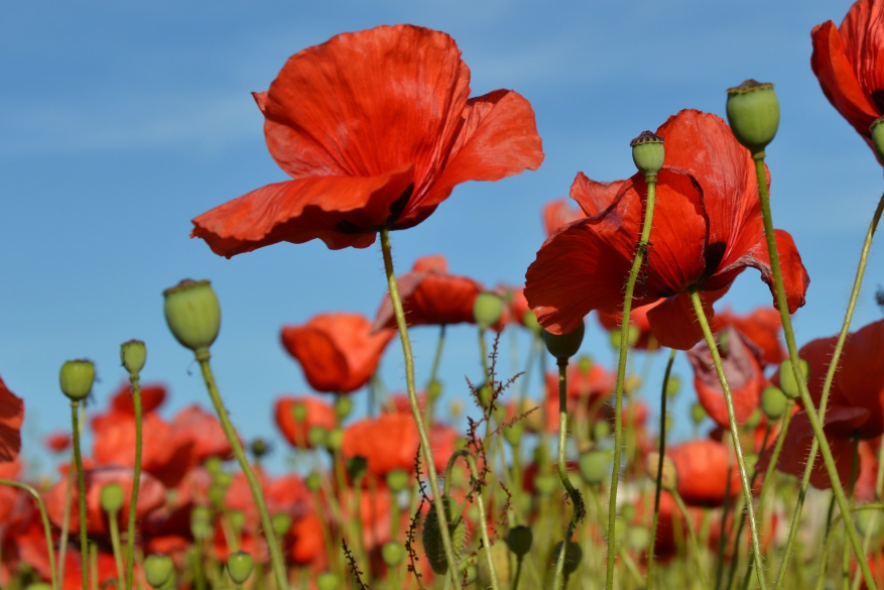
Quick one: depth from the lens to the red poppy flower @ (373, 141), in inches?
Around 14.8 inches.
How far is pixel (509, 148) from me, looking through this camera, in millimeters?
Around 376 millimeters.
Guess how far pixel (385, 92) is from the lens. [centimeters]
Around 37.3 centimeters.
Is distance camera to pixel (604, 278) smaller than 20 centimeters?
Nope.
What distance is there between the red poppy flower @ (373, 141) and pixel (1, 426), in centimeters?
Around 15.8 centimeters.
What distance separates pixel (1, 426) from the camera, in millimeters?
Around 464 millimeters.
